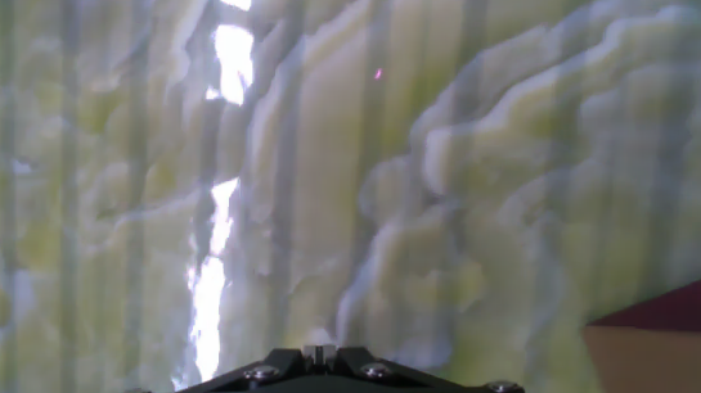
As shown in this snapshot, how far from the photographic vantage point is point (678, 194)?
23.5 centimetres

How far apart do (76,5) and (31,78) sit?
0.047 meters

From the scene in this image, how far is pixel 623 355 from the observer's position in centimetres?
22.6

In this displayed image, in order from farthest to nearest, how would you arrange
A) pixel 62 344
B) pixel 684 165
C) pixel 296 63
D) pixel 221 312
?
pixel 62 344 → pixel 221 312 → pixel 296 63 → pixel 684 165

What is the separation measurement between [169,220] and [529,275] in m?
0.174

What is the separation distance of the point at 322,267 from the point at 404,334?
49mm

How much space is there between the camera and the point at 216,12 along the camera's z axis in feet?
0.892

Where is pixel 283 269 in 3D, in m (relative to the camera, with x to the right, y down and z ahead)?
(-0.032, 0.035, 0.280)

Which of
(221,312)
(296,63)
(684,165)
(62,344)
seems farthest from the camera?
(62,344)

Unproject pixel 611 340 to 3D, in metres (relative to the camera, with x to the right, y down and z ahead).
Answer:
(0.101, 0.056, 0.230)

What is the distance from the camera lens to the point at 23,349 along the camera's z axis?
32.3 centimetres

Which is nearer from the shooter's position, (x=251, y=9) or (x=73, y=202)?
(x=251, y=9)

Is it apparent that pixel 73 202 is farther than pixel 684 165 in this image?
Yes

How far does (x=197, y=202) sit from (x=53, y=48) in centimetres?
11.1

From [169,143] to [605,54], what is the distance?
7.88 inches

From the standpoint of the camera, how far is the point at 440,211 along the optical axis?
25.8cm

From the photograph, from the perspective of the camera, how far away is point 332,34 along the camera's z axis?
260 millimetres

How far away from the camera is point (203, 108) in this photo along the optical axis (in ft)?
0.918

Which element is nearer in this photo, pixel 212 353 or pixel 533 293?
pixel 533 293

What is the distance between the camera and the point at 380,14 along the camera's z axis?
254 mm

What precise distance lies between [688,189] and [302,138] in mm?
161

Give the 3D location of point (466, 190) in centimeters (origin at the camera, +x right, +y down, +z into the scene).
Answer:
(5.0, -0.3, 25.5)

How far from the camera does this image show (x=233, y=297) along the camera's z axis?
288 mm
